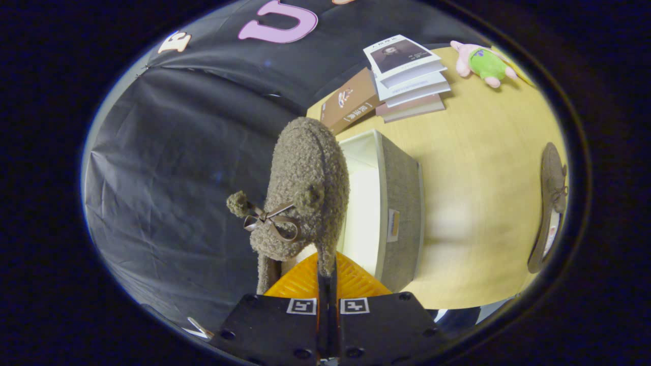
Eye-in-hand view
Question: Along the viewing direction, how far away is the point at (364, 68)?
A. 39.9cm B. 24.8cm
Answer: A.

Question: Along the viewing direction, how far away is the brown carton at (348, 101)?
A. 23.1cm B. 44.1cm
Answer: B.

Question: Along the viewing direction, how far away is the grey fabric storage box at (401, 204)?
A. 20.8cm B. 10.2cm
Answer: A.

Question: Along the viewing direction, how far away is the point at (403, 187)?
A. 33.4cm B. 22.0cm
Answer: B.

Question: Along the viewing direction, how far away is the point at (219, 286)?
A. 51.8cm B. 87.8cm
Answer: A.

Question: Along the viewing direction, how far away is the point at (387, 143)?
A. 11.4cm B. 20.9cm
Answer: B.

